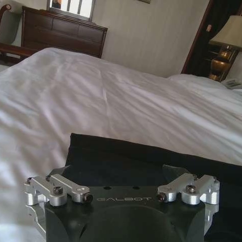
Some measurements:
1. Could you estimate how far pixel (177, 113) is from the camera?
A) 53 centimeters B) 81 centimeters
B
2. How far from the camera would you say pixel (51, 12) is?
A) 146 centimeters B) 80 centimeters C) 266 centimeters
C
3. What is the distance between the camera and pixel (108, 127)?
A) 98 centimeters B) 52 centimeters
B
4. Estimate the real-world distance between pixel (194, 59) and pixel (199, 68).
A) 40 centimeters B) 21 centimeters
B
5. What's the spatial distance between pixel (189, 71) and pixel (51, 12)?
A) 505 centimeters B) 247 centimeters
B
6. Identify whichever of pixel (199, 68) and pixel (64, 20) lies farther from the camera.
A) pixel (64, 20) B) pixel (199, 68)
B
